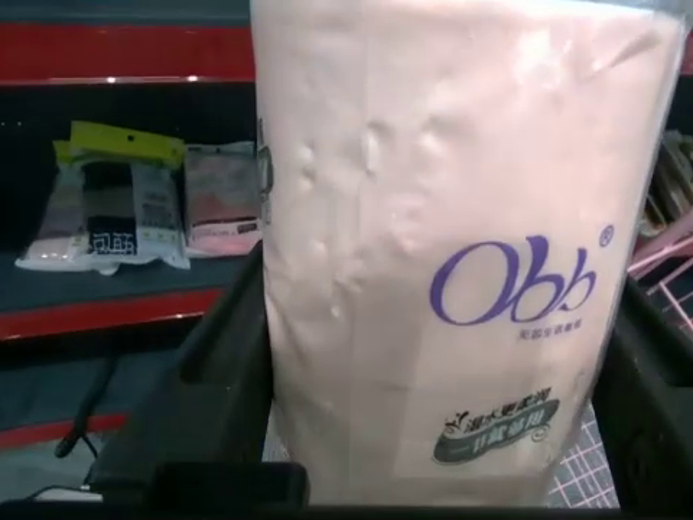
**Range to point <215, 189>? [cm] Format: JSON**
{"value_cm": 75.7}

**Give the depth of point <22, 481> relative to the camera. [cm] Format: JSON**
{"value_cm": 98.2}

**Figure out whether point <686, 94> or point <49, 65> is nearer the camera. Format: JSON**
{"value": "point <49, 65>"}

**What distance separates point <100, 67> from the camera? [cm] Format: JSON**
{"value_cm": 36.6}

